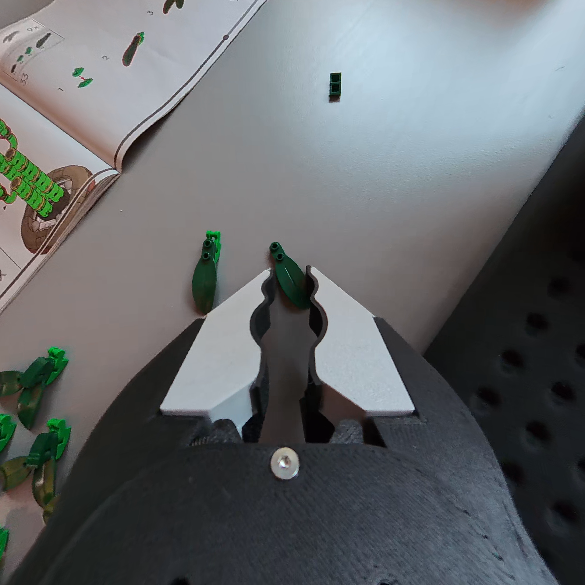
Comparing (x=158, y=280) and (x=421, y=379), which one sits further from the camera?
(x=158, y=280)

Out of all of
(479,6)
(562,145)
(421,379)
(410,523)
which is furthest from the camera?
(479,6)

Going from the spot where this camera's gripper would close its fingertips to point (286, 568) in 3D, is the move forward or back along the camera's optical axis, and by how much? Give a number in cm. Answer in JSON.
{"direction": "back", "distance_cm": 11.5}

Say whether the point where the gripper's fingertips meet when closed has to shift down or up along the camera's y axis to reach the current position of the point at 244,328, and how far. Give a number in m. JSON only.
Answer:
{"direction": "down", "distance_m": 0.028}

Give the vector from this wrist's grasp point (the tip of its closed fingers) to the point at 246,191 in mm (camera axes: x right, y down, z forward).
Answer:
(-31, -56, 18)

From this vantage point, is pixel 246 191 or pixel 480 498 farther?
pixel 246 191

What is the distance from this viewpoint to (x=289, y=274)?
15.3 cm

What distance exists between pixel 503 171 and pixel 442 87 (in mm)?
72

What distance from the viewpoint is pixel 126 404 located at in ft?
0.216

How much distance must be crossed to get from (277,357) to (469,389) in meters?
0.099

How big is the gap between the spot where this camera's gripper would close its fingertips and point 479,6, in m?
0.232

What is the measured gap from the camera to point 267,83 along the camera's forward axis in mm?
184

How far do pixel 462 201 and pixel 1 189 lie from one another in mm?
333

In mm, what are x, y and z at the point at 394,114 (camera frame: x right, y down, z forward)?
(70, -122, 168)

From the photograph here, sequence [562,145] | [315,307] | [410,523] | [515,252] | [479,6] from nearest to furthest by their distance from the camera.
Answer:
[410,523] → [315,307] → [515,252] → [562,145] → [479,6]

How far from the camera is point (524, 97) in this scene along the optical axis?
0.159 metres

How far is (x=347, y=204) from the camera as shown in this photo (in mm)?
161

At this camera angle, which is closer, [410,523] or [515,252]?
[410,523]

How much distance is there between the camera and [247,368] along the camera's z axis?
7.5 cm

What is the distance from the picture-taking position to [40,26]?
213 mm

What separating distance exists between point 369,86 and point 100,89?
0.207m

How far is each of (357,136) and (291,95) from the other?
0.060 meters

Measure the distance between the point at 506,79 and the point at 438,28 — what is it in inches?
2.43

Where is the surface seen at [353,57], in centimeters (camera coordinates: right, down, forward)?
(4.5, -17.2, 17.9)

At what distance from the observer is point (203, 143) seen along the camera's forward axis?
181 millimetres

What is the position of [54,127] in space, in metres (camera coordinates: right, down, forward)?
(-0.189, -0.130, 0.194)

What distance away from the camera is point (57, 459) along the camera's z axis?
0.152m
